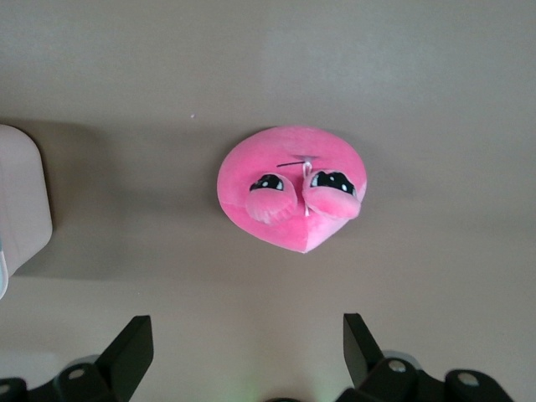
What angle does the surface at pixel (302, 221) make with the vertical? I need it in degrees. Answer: 71
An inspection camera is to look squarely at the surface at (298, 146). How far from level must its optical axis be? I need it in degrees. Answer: 30
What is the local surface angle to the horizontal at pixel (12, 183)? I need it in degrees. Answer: 79
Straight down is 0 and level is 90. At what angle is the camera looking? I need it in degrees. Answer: 18
